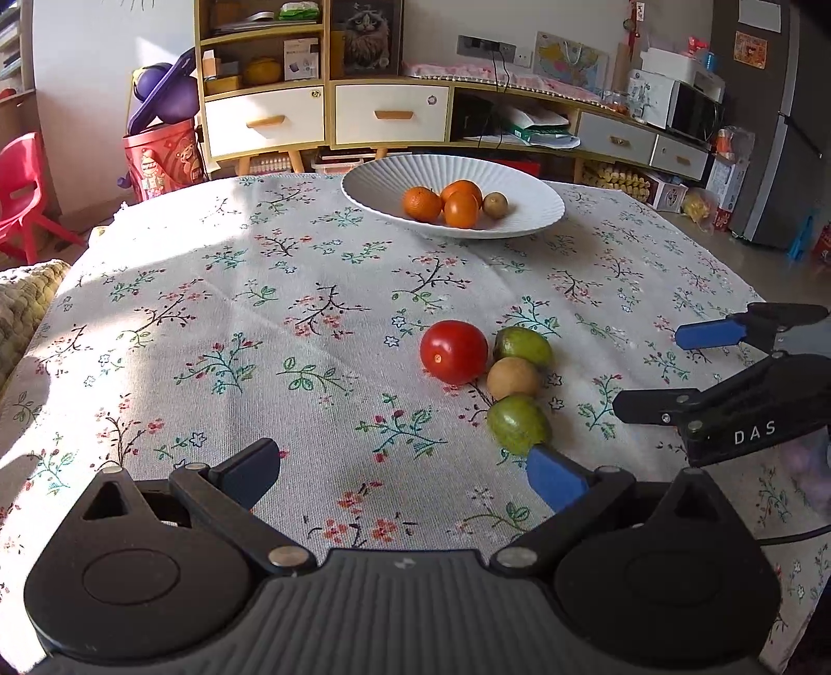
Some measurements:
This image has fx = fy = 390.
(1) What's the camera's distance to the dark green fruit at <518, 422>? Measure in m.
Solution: Around 0.168 meters.
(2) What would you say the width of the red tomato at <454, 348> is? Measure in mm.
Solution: Close to 36 millimeters.
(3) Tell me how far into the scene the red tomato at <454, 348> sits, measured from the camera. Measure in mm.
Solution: Somewhere near 196 millimeters.
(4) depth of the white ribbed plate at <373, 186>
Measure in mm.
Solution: Somewhere near 356 millimeters.
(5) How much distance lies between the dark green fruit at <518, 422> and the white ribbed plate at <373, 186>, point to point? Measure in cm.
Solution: It comes to 28.5 centimeters.
